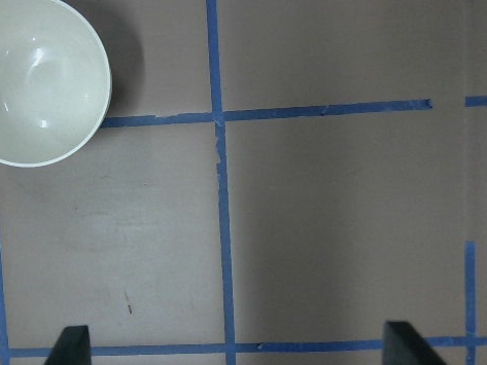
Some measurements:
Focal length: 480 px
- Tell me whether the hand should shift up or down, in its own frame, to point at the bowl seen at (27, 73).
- Up
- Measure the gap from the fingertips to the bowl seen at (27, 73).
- About 392 mm
